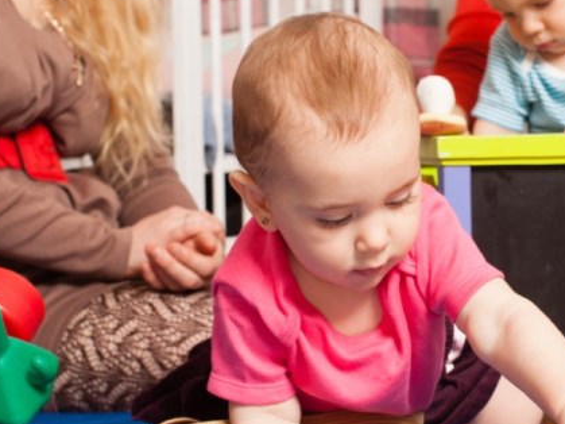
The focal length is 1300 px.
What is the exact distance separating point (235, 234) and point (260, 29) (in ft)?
1.38

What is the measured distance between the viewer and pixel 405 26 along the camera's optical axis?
105 inches

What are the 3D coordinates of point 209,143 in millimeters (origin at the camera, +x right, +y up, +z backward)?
(-128, 120, -2315)

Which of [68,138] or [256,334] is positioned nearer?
[256,334]

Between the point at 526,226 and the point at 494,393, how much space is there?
302 millimetres

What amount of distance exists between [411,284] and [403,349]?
0.06 metres

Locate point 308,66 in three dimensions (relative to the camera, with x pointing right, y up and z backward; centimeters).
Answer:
(2, 11, -101)

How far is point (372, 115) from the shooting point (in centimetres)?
100

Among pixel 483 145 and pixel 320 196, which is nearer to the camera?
pixel 320 196

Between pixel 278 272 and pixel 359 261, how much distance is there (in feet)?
0.36

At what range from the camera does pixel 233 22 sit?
8.07 ft

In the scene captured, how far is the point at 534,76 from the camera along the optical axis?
1.89 meters

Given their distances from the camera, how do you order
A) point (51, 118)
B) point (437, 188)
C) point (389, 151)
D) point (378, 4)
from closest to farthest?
point (389, 151) → point (437, 188) → point (51, 118) → point (378, 4)

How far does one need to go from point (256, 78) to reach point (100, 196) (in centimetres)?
91

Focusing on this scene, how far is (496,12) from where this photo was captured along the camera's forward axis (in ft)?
7.14

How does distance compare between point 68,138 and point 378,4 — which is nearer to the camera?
point 68,138

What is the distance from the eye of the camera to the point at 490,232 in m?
1.57

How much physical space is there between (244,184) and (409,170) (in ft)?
0.50

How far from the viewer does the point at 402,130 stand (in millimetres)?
1017

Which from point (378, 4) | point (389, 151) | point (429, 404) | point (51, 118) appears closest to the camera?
point (389, 151)

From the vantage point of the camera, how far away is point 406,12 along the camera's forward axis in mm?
2654

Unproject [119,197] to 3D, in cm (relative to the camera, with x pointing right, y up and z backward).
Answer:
(-25, 2, -200)

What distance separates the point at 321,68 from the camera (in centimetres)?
101
